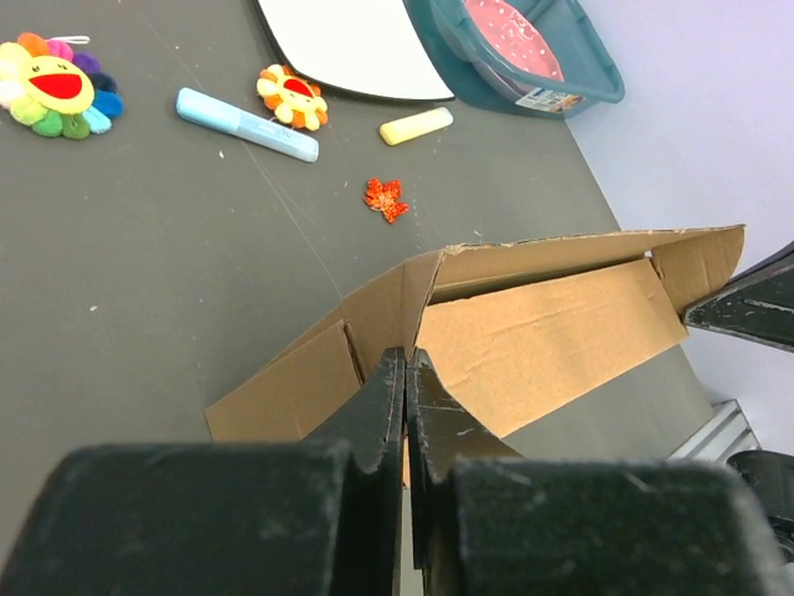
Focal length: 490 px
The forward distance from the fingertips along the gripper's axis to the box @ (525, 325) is 5.4 cm.
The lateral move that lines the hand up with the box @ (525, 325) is 5.5 cm right.
